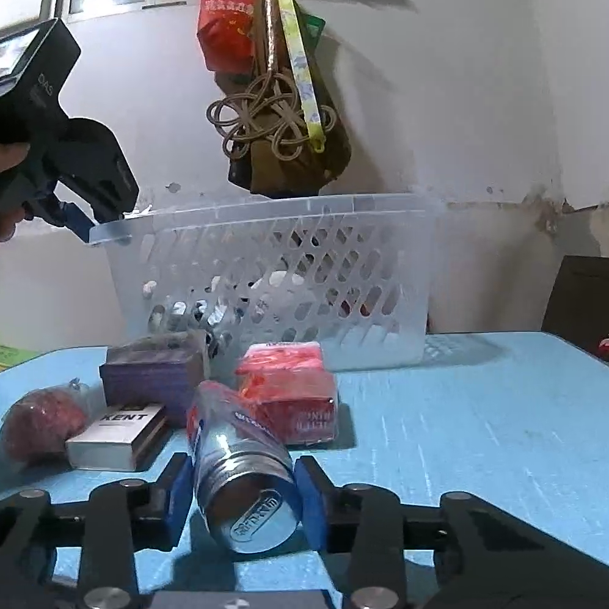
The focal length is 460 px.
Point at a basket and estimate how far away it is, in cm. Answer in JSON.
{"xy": [335, 273], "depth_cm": 31.1}
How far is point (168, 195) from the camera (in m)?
1.16
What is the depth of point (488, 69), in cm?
104.6
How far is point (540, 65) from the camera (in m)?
1.02
